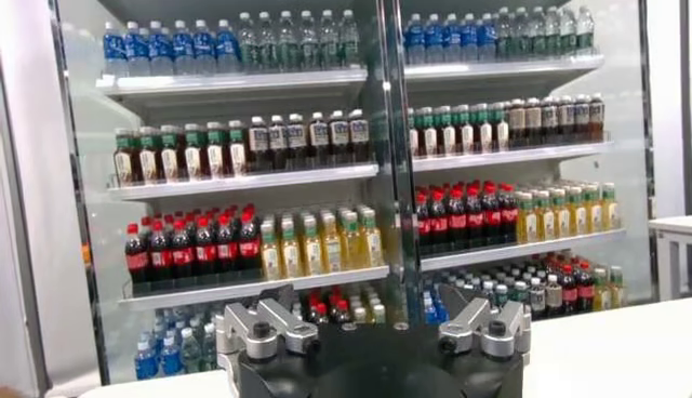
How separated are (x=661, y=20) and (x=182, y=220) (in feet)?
9.26

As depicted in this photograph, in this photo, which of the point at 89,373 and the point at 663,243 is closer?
the point at 663,243

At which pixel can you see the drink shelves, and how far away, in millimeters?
[325, 162], 1289 millimeters

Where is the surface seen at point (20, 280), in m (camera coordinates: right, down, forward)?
(-1.506, 0.357, 1.608)

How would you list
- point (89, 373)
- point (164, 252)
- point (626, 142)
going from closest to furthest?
point (164, 252), point (626, 142), point (89, 373)

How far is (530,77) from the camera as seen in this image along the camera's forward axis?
148.0 centimetres

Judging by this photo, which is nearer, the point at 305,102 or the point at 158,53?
the point at 158,53

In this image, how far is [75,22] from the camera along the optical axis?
1100 millimetres

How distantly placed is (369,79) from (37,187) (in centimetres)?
158.7

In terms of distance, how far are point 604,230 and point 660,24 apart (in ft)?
5.13

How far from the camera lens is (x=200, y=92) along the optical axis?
1252 millimetres

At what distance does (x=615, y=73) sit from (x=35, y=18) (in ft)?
8.21

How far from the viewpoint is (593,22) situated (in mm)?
1439

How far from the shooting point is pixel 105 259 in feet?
3.57

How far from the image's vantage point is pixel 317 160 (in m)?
1.28

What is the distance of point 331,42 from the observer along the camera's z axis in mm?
1263

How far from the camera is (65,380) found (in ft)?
5.57

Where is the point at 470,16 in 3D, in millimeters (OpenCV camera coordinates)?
(474, -724, 1376)
